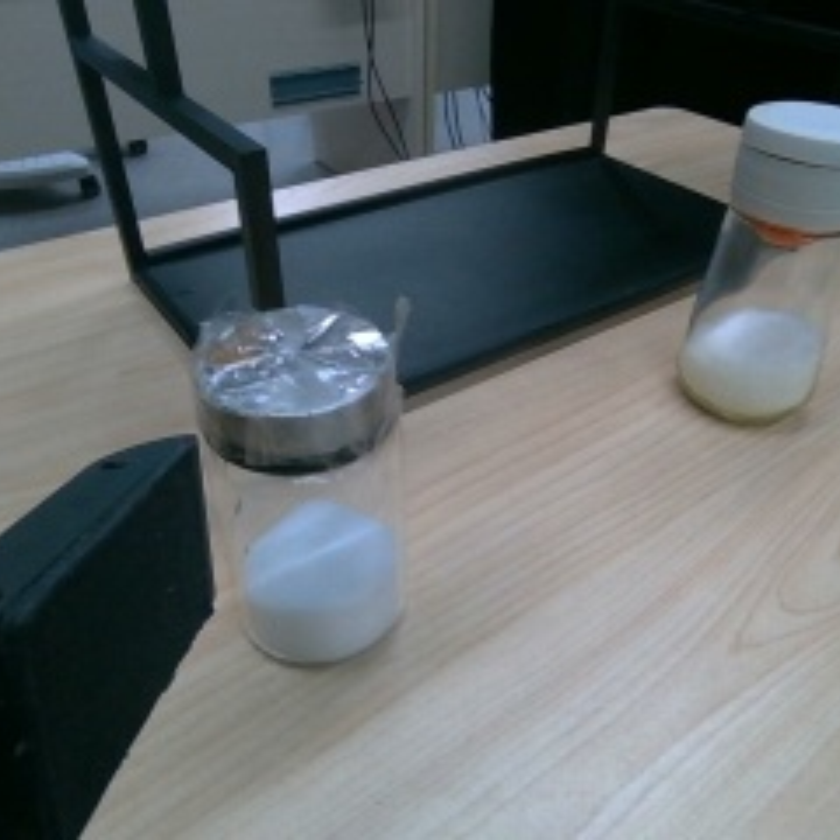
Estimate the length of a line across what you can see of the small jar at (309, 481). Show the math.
True size ≈ 11.4 cm
Endpoints: (287, 310), (334, 661)
Apparent size = √((334 − 287)² + (661 − 310)²) = 354 px
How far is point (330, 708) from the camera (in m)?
0.241
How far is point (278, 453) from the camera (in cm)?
19.3
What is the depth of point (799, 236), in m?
0.315
